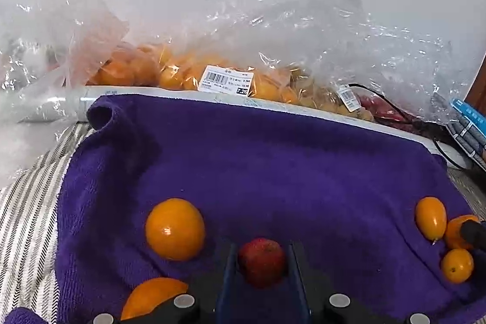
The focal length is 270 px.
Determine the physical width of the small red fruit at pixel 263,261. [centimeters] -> 2.0
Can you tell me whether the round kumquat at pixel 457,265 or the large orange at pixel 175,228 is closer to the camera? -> large orange
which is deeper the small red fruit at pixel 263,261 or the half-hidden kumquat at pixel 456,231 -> half-hidden kumquat
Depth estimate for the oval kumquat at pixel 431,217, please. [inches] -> 8.0
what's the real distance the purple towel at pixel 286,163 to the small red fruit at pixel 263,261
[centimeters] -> 13.4
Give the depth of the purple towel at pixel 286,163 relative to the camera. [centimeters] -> 23.3
